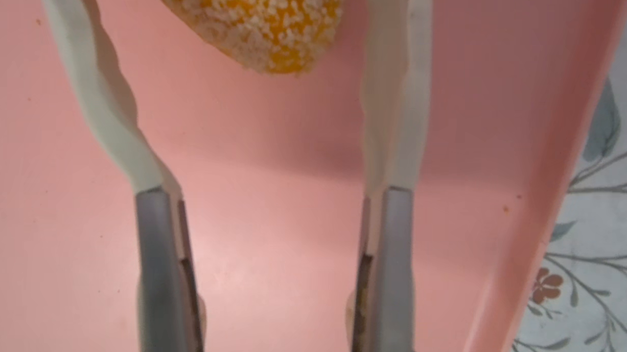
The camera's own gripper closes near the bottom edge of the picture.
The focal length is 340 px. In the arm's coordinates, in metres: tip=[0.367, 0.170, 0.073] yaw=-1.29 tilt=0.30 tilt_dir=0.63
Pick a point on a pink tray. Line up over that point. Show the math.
Pink tray: pixel (7, 220)
Going straight down, the gripper lands at: (291, 248)
Offset right in the image ~ -0.130 m
Offset up in the image ~ 0.007 m
Image right, in the arm's axes = (cos(yaw), sin(yaw)) = (cos(-1.29), sin(-1.29)) = (0.277, -0.961)
Image up, in the arm's axes = (-sin(yaw), cos(yaw)) = (0.961, 0.277)
Move = offset right * image right + offset up * image up = -0.130 * (0.277, -0.961) + 0.007 * (0.961, 0.277) = (-0.029, 0.127) m
Target = tip + move = (0.367, 0.170) + (-0.029, 0.127) = (0.338, 0.297) m
Distance to move = sqrt((-0.029)**2 + 0.127**2) = 0.130 m
Lined up before the move (within 0.02 m)? 0.130 >= 0.02, so no
